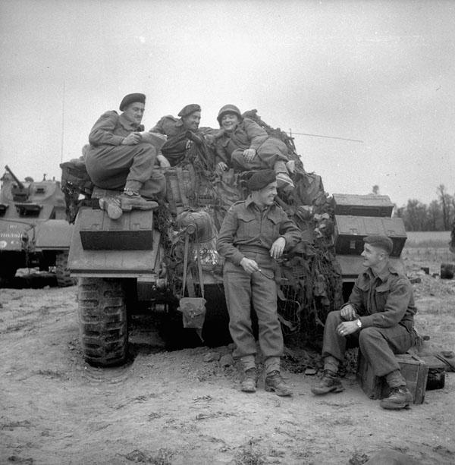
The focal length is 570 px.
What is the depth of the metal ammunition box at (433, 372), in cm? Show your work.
Opposite edges: (432, 355), (438, 389)
True size ≈ 27.5 cm
Size in the image = √((438 − 432)² + (389 − 355)²) = 35 px
Distance from the camera = focal length × true size / size in the image = 570 × 27.5 / 35 = 447.9 cm
